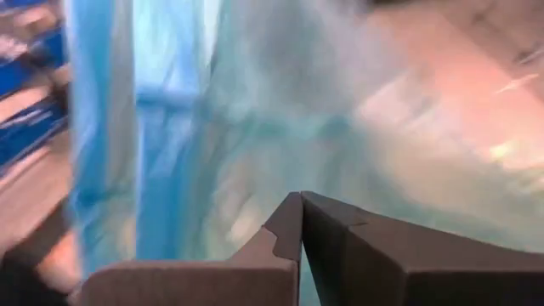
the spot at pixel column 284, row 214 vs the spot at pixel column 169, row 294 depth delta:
4.6 cm
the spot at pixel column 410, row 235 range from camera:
5.7 cm
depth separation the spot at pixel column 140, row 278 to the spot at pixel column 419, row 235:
2.1 cm
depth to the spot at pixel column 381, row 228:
6.3 cm
